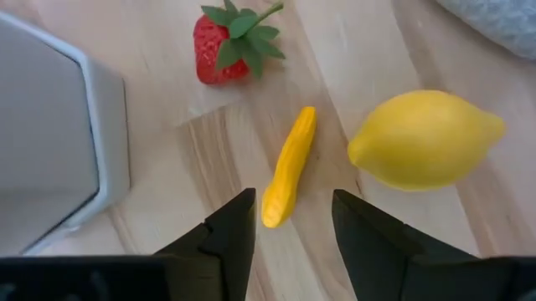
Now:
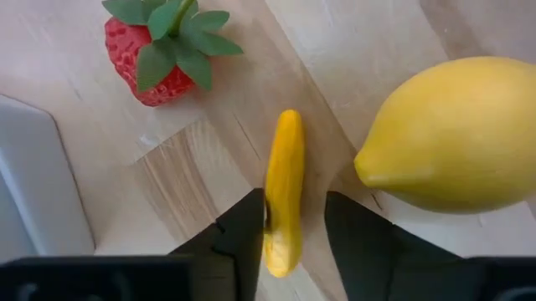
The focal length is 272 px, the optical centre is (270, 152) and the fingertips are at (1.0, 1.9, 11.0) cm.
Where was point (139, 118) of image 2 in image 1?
[191, 91]
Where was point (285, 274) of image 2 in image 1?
[276, 225]
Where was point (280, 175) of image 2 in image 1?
[292, 150]
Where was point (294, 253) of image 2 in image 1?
[287, 210]
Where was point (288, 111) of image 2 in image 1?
[309, 107]
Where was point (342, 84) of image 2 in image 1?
[345, 95]
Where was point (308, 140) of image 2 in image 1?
[316, 130]
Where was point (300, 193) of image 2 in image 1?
[302, 168]
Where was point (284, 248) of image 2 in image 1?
[280, 203]
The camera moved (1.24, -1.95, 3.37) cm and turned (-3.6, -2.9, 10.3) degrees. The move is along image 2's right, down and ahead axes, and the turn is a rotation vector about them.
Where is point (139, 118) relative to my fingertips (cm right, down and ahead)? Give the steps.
Match in image 1: (191, 91)
Lens distortion: small
Corrected for the turn = (191, 91) rotated by (3.6, 2.9, -10.3) degrees = (194, 88)
Disparity in x = 194 - 139 = 55 px
Pixels from centre = 194 - 270 = -76 px
Depth = (focal length · move right - pixels from centre · move ahead) / disparity = (272 · 1.24 - (-76) · 3.37) / 55 = (337.28 - (-256.12)) / 55 = 593.4 / 55 = 10.8 cm
Right of the camera = (x - centre x) · depth / focal length = (139 - 270) · 10.8 / 272 = -5.2 cm
Down from the camera = (y - centre y) · depth / focal length = (118 - 152) · 10.8 / 272 = -1.4 cm
From the fingertips = (right, down, depth) - fingertips = (-5.2, -1.4, 10.8) - (1.0, 1.9, 11.0) = (-6.2, -3.3, -0.2) cm
Is that point where the fingertips would close? no
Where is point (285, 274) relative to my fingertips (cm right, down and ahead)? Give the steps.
Match in image 1: (276, 225)
Lens distortion: small
Corrected for the turn = (276, 225) rotated by (3.6, 2.9, -10.3) degrees = (301, 204)
Disparity in y = 204 - 274 = -70 px
Pixels from centre = 204 - 152 = 52 px
Depth = (focal length · move down - pixels from centre · move ahead) / disparity = (272 · (-1.95) - 52 · 3.37) / (-70) = (-530.4 - 175.24) / (-70) = -705.64 / (-70) = 10.1 cm
Right of the camera = (x - centre x) · depth / focal length = (285 - 270) · 10.1 / 272 = 0.6 cm
Down from the camera = (y - centre y) · depth / focal length = (274 - 152) · 10.1 / 272 = 4.5 cm
From the fingertips = (right, down, depth) - fingertips = (0.6, 4.5, 10.1) - (1.0, 1.9, 11.0) = (-0.4, 2.6, -0.9) cm
Is that point where the fingertips would close? no
